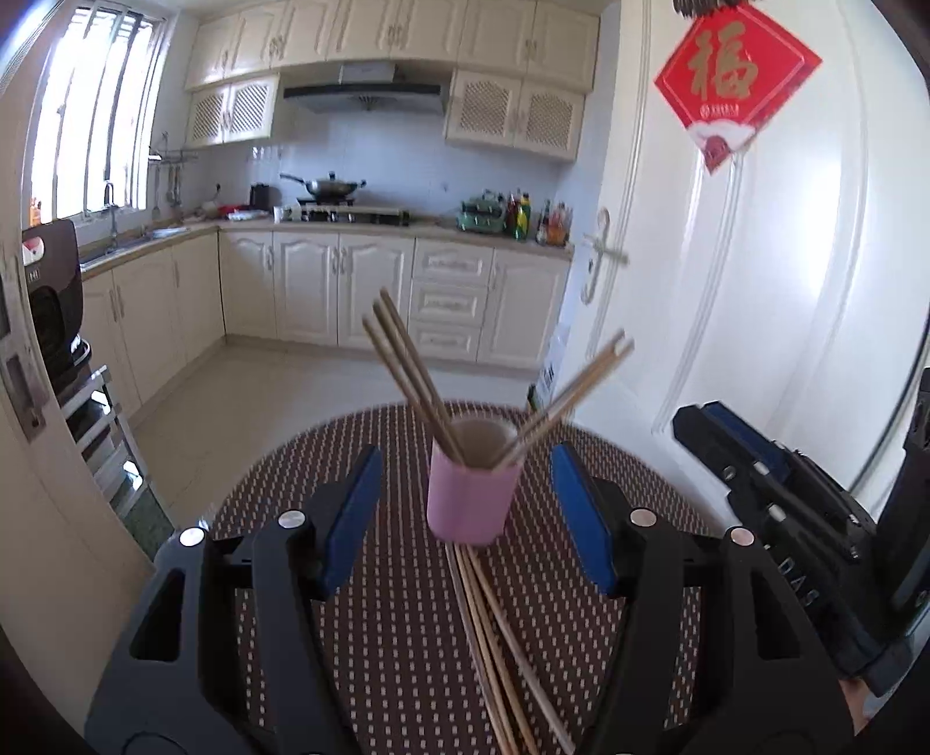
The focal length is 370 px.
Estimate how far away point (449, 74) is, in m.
1.35
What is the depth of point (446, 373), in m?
1.77
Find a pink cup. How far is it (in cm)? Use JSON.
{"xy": [469, 499], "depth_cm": 27.5}
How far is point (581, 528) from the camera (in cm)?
8.4
